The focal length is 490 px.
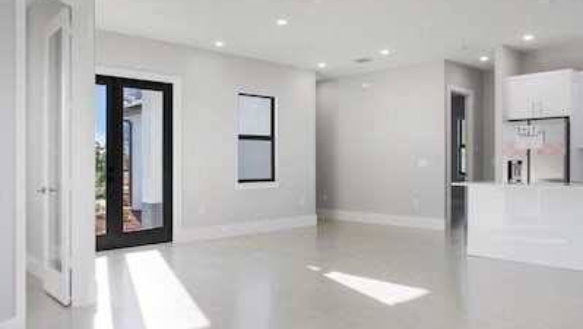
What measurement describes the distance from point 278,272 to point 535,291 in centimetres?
236

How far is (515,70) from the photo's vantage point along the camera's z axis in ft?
23.1

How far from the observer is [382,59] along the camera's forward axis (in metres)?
7.79

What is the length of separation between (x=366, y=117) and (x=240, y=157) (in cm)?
259

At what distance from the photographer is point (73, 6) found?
3.71m

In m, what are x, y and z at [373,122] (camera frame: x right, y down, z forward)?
(1.49, -0.77, 8.79)

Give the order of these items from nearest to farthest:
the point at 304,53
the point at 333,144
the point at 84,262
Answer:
the point at 84,262
the point at 304,53
the point at 333,144

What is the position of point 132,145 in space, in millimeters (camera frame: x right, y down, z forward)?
(-2088, -251, 6549)

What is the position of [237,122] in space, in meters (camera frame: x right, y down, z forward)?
(-0.82, -0.65, 7.52)

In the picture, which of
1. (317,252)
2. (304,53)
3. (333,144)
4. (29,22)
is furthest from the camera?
(333,144)

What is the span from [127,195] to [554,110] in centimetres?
581

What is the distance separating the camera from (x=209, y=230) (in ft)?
23.4

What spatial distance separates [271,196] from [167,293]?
390 centimetres

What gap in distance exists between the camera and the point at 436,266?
5077mm

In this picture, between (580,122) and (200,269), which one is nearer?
(200,269)

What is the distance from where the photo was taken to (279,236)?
7317mm

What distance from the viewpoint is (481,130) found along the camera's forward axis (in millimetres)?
8724

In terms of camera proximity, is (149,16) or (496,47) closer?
(149,16)

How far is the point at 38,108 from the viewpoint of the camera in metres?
4.76

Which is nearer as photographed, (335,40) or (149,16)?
(149,16)

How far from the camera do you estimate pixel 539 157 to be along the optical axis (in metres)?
6.91

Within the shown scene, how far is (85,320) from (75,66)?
6.10 feet

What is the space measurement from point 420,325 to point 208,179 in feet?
14.7
